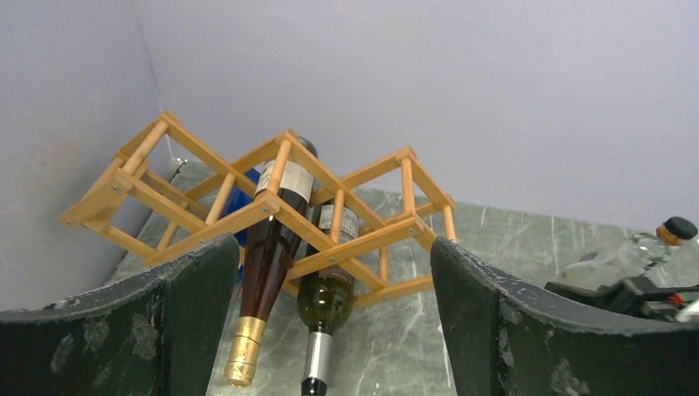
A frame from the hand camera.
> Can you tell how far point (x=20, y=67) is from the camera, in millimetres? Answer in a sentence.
Along the camera's viewing axis, point (x=20, y=67) is 362 mm out.
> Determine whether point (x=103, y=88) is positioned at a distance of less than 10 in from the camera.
Nope.
